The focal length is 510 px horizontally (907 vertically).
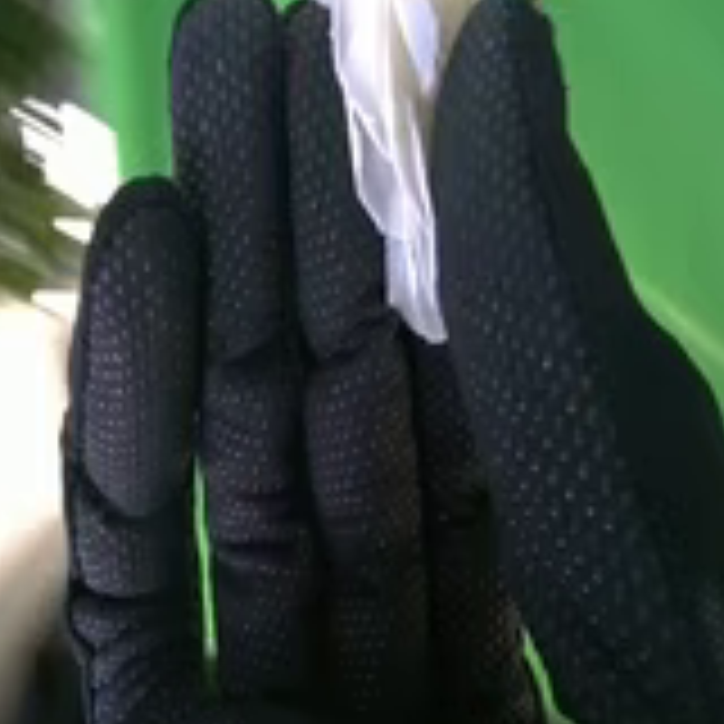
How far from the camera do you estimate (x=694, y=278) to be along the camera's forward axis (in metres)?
1.14

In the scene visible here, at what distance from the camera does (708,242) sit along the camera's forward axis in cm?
113.1

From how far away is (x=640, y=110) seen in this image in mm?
1073

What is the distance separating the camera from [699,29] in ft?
3.46

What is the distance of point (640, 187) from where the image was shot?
1.10 m

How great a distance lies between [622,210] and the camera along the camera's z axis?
1.10 meters

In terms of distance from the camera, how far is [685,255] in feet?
3.71
